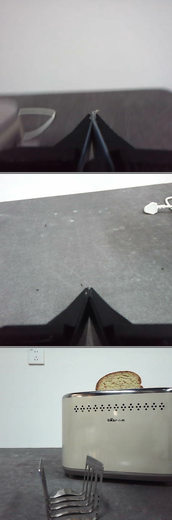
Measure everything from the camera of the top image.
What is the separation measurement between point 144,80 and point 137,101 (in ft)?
0.551

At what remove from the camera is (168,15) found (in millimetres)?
684

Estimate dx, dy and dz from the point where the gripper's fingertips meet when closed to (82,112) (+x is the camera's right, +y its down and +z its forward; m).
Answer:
(-0.019, 0.074, 0.466)

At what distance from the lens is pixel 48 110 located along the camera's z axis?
0.628m

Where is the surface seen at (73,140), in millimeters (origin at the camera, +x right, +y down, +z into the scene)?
(-6, 29, 86)

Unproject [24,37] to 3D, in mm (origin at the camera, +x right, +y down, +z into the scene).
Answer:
(-263, -208, 717)

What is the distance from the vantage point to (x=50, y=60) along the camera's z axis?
752mm

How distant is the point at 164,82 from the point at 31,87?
2.142 ft

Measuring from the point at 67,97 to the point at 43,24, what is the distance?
329mm

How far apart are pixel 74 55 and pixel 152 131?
0.461 meters

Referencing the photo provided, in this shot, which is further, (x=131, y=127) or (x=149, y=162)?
(x=131, y=127)

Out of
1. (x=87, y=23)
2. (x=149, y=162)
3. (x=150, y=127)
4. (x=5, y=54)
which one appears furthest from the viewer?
(x=5, y=54)

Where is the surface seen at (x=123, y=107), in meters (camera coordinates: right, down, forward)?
(0.145, 0.084, 0.621)

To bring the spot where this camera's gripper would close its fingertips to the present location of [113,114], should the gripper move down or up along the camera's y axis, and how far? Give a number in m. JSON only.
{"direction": "down", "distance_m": 0.078}

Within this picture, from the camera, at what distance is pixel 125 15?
2.241 feet

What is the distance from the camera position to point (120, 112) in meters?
0.591

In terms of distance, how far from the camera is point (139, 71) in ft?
2.526

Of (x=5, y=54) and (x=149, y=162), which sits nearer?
(x=149, y=162)

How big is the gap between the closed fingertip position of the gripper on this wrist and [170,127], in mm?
447

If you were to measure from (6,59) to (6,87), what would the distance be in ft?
0.437

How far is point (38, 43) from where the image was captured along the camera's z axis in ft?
2.377

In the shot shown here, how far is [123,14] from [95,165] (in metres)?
0.698

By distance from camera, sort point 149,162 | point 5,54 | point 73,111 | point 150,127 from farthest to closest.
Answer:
1. point 5,54
2. point 73,111
3. point 150,127
4. point 149,162

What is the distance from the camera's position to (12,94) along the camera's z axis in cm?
80.1

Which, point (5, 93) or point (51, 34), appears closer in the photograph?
point (51, 34)

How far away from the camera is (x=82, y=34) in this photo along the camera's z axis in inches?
28.03

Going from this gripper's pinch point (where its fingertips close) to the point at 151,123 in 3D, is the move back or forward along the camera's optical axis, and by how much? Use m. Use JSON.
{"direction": "forward", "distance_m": 0.378}
